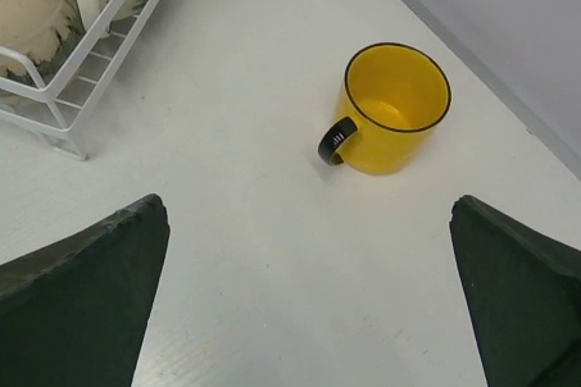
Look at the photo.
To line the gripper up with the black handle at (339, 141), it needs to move 20mm to the right.
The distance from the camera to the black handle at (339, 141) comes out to 389mm.
